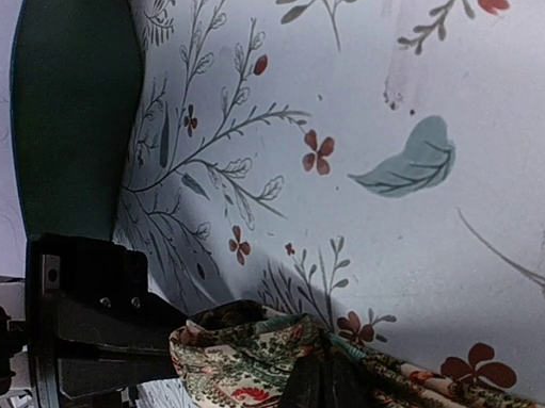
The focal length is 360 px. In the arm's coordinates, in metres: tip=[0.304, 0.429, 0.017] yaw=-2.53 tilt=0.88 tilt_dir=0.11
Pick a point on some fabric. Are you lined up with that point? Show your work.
Fabric: at (236, 352)
Where the gripper would land, going straight down: (337, 362)
Offset right in the image: about -0.017 m
Offset up in the image: about 0.006 m
Image right, in the arm's axes = (cos(yaw), sin(yaw)) = (cos(-2.53), sin(-2.53)) = (-0.819, -0.574)
Image up, in the arm's axes = (-sin(yaw), cos(yaw)) = (0.574, -0.819)
Move = offset right * image right + offset up * image up = -0.017 * (-0.819, -0.574) + 0.006 * (0.574, -0.819) = (0.017, 0.005) m
Target = tip + move = (0.304, 0.429) + (0.017, 0.005) = (0.321, 0.434) m
Distance to move = sqrt(0.017^2 + 0.005^2) = 0.018 m
Lined up (within 0.02 m)? 0.018 < 0.02, so yes
